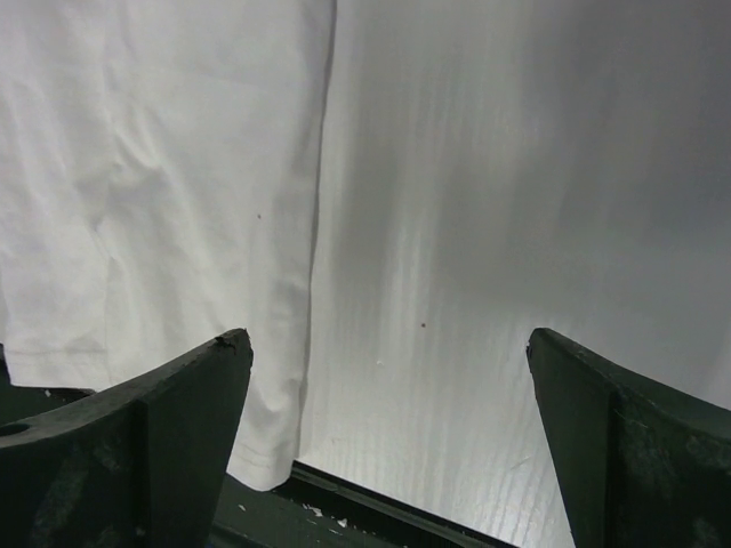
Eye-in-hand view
The camera's distance to the spot at (532, 417) comes out to 18.8 centimetres.
Seen from the camera, the spot at (145, 295) lies at a depth of 25.3 centimetres.
The distance between the lens and the spot at (714, 281) is 14.9 centimetres.
Of the spot at (337, 465) and the spot at (729, 407), the camera is closer to the spot at (729, 407).
Depth comparison of the spot at (568, 458) and the spot at (725, 258): the farther is the spot at (725, 258).
In the real scene, the spot at (568, 458) and the spot at (145, 295) are separated by 21.4 centimetres, point to point.
Going straight from the spot at (532, 417) to the spot at (337, 465) covers 10.0 centimetres.
